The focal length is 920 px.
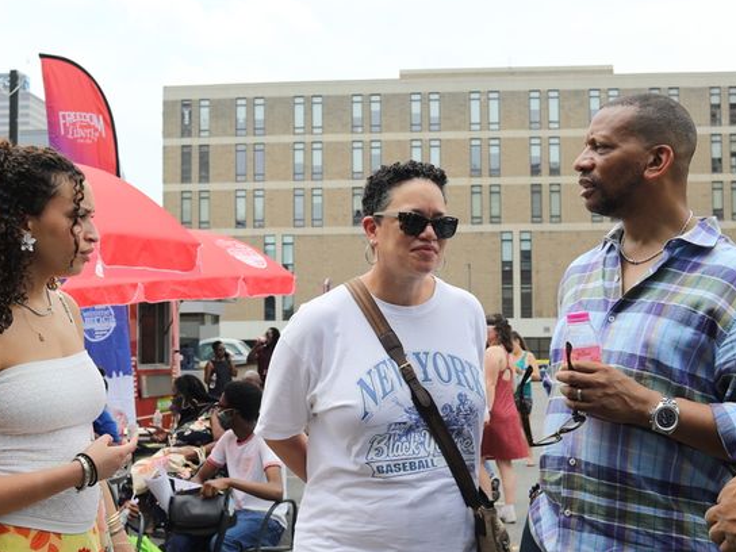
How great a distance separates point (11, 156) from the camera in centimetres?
251

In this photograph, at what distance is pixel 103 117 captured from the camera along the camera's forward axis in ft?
31.9

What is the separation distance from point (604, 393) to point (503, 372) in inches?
254

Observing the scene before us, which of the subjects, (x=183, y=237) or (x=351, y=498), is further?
(x=183, y=237)

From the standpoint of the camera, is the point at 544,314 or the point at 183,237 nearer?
the point at 183,237

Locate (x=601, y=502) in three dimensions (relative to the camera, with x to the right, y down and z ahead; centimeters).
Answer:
(60, 58, 234)

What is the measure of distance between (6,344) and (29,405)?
0.17 m

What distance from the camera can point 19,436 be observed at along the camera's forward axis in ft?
7.57

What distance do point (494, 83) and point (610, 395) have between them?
72.0 meters

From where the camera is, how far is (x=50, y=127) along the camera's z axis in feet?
30.9

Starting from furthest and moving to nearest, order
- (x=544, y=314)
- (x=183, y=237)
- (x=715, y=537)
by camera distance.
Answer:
(x=544, y=314), (x=183, y=237), (x=715, y=537)

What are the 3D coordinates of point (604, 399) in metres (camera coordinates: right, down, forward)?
(0.57, 0.30, 2.24)

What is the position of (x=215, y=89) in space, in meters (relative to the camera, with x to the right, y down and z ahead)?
(-11.98, -14.59, 73.10)

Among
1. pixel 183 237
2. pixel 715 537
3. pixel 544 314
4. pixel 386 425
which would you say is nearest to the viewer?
pixel 715 537

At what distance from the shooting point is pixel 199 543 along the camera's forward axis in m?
5.56

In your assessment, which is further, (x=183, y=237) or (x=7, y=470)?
(x=183, y=237)

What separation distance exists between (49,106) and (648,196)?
26.2 ft

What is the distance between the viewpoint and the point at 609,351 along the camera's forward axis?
7.95 ft

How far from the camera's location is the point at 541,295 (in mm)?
67727

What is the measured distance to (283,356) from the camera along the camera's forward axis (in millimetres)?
2807

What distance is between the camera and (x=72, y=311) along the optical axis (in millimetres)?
2718

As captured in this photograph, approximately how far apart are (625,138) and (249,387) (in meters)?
4.20

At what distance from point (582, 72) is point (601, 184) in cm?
7266
